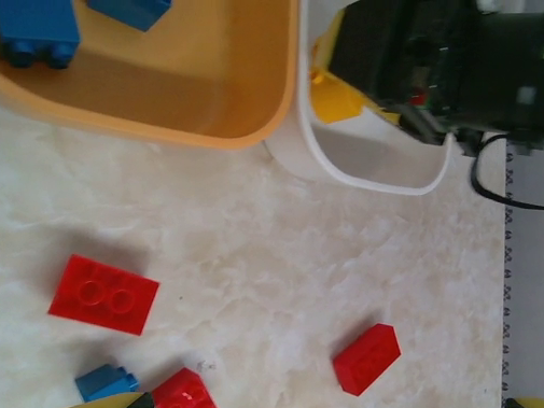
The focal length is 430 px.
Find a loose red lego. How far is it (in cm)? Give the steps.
Position in the image: (365, 359)
Opposite edges: (339, 383), (393, 329)
Apparent span = sqrt((393 - 339)**2 + (383 - 329)**2) = 76 px
True span ~ 6.8 cm
Depth = focal length * true span / apparent span = 430 * 6.8 / 76 = 38.5 cm
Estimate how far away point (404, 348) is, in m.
0.43
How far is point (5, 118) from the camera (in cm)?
20.9
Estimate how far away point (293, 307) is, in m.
0.34
